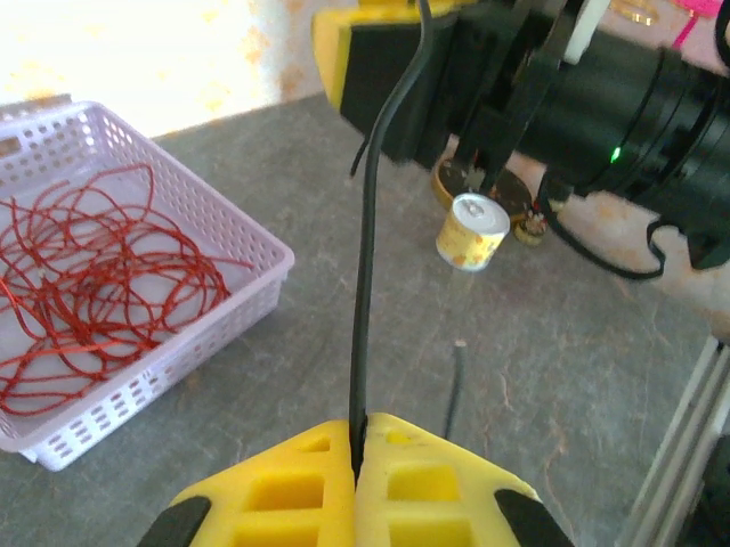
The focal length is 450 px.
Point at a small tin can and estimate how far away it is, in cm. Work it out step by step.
Pixel: (475, 228)
Endpoints: (455, 267), (489, 199)
Apparent size = sqrt((489 - 455)^2 + (267 - 199)^2) = 76 px
Physical size ≈ 9.7 cm
Depth = focal length * physical size / apparent size = 450 * 9.7 / 76 = 57.4 cm
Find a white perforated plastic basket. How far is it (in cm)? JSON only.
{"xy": [74, 141], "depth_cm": 52.0}
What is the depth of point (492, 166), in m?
0.178
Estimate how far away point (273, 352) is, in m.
0.442
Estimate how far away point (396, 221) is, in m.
0.608
